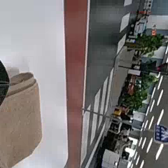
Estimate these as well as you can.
depth at the spot at pixel (68,33): 7.7 feet.
the spot at pixel (98,96) → the spot at pixel (61,141) length: 15.1 feet.
farther target (the spot at pixel (131,54), the spot at pixel (91,10)): The spot at pixel (131,54).
the spot at pixel (61,141) distance from lens: 2.2 feet.
the spot at pixel (75,43) depth from viewpoint: 8.8 feet.
the spot at pixel (140,98) range from camera: 36.9 feet.
the spot at pixel (98,96) z distance from camera: 17.2 feet.
real distance the spot at pixel (131,54) to the spot at pixel (68,33): 25.6 feet.
